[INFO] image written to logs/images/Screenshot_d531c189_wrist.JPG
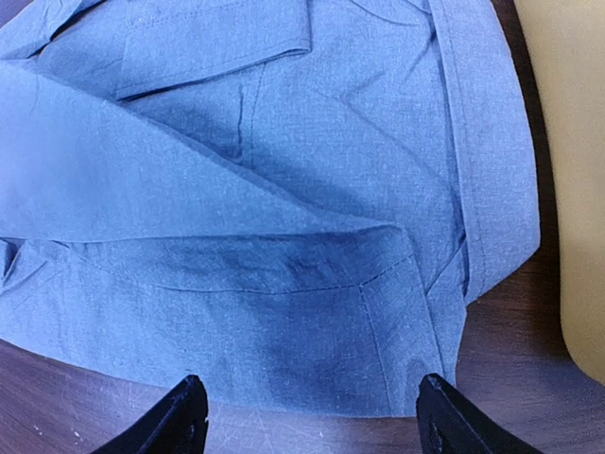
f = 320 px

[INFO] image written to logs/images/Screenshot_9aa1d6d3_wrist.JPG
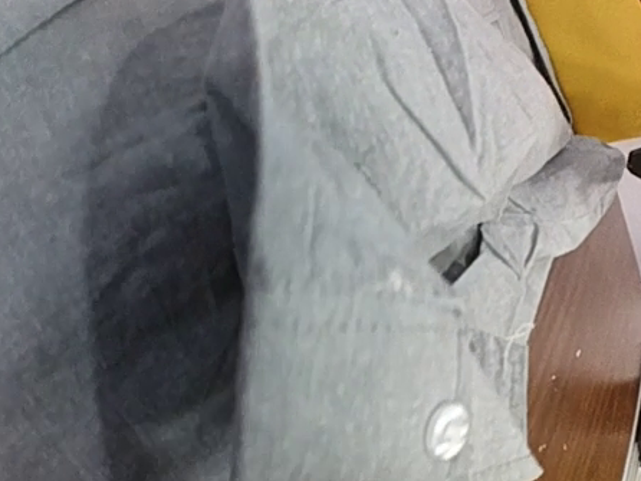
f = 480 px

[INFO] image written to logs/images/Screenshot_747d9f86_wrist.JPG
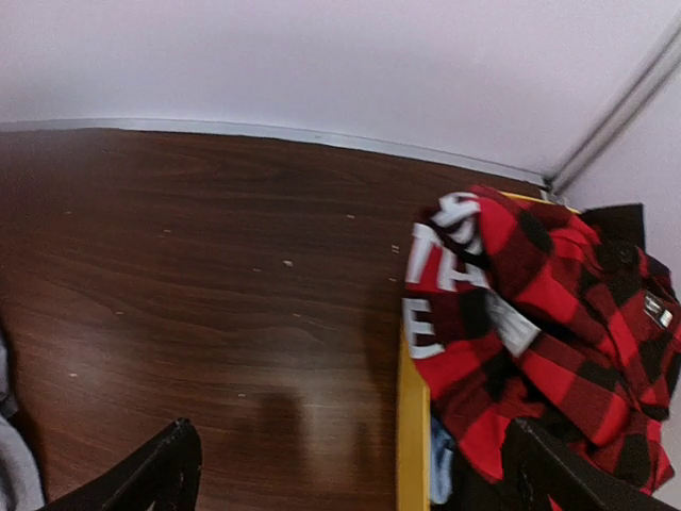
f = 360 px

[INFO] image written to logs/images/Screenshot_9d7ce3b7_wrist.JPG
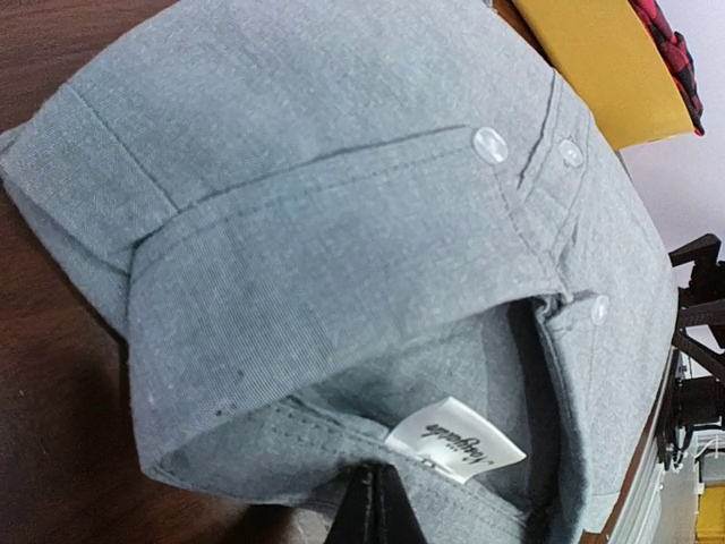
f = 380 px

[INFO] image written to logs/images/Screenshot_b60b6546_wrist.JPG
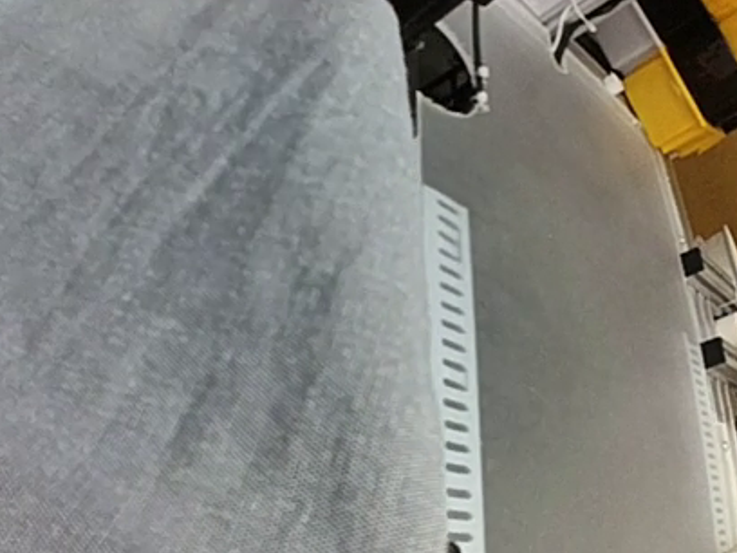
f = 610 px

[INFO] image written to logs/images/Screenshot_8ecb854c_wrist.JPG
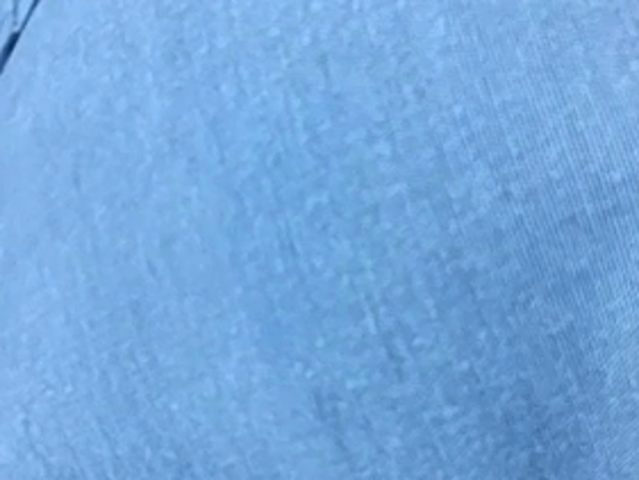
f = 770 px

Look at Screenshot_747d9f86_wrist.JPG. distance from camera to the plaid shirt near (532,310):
20 centimetres
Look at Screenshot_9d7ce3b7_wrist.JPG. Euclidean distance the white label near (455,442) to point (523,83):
13 centimetres
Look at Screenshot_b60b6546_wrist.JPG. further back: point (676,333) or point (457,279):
Point (676,333)
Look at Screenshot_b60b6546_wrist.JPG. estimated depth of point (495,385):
33 centimetres
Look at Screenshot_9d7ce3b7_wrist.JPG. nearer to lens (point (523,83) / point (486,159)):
Point (486,159)
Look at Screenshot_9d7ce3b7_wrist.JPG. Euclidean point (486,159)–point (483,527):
11 centimetres
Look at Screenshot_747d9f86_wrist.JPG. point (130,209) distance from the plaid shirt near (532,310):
40 centimetres
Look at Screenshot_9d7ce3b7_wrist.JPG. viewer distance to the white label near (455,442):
9 centimetres
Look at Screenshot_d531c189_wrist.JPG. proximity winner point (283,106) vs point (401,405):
Point (401,405)
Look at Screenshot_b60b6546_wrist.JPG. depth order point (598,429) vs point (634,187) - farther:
Point (634,187)
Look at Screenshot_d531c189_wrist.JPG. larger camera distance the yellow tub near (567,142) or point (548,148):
Point (548,148)
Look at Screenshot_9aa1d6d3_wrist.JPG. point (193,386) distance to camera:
11 centimetres
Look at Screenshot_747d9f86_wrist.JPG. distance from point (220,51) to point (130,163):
17 centimetres
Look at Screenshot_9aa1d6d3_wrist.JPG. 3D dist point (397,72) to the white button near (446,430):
10 centimetres
